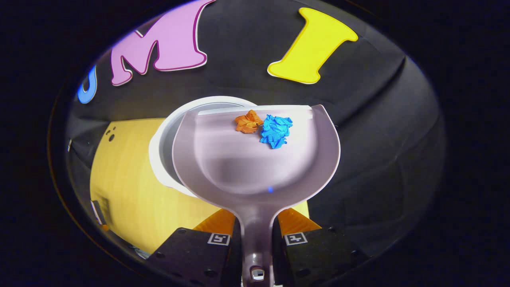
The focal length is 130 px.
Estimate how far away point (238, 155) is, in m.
0.157
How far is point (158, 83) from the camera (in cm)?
19.7
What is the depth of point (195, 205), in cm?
23.7
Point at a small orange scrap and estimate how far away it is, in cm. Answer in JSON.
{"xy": [248, 122], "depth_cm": 16.2}
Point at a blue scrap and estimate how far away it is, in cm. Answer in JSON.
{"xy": [273, 134], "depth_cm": 15.5}
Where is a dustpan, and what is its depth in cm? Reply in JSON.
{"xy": [252, 178], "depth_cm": 14.8}
